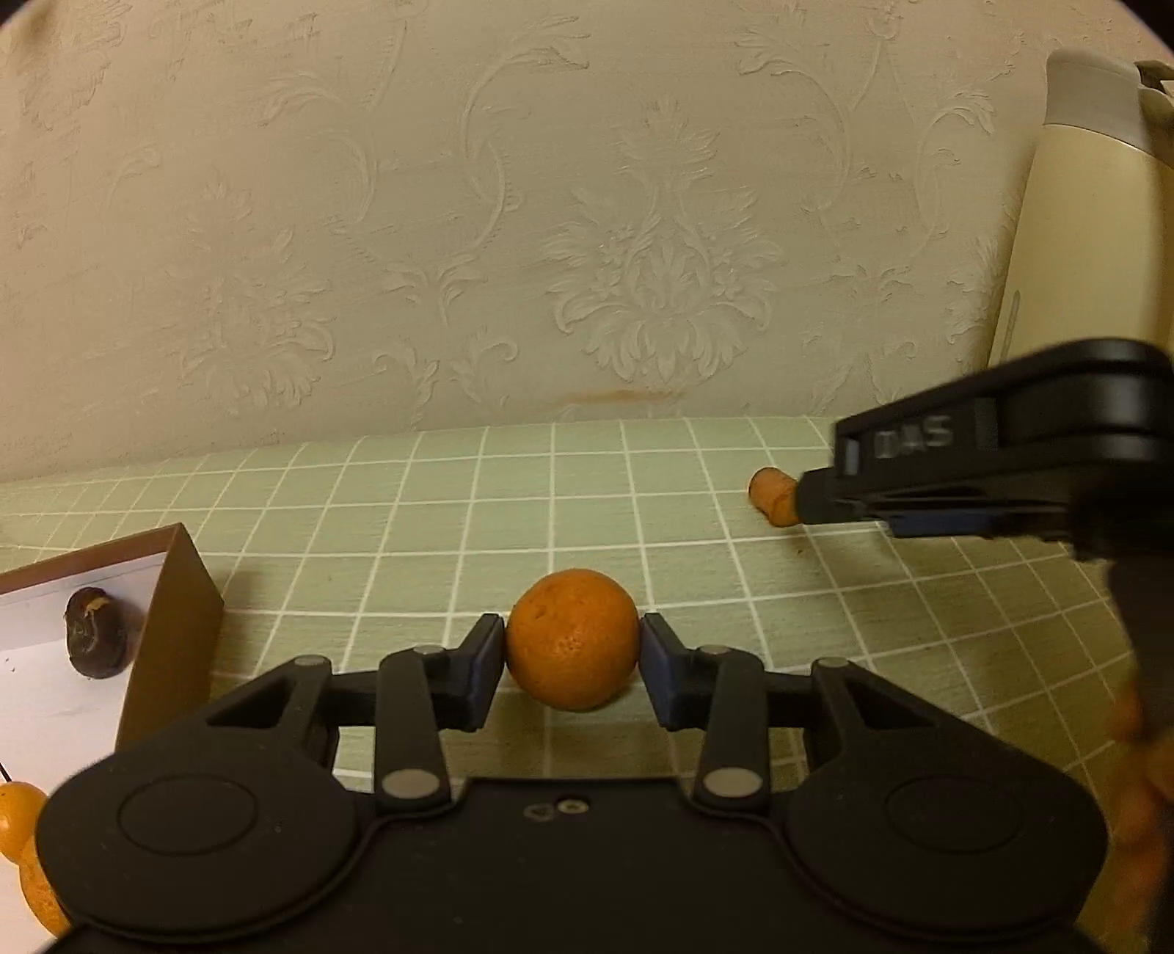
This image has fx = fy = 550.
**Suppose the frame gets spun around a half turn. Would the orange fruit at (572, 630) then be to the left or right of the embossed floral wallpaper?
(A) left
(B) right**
(A) left

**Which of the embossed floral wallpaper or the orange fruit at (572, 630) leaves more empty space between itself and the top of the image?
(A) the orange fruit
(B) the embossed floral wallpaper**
(A) the orange fruit

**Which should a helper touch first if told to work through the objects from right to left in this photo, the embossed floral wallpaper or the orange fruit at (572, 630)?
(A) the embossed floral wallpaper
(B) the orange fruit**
(B) the orange fruit

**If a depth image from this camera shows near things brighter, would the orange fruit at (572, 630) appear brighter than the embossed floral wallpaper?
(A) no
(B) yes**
(B) yes

